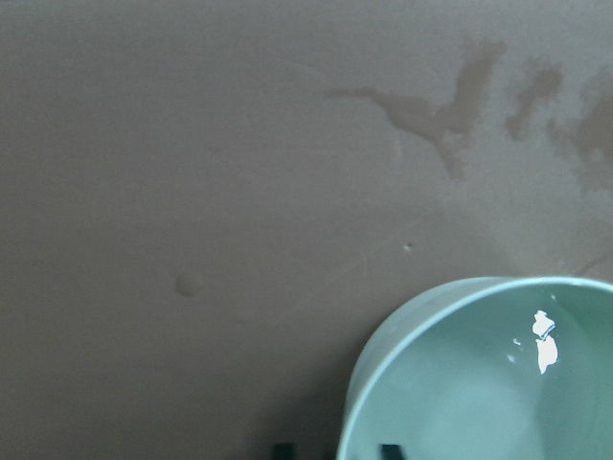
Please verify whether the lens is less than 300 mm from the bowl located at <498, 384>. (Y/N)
Y
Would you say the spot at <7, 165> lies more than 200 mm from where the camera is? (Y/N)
N
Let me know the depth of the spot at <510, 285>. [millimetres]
160 mm
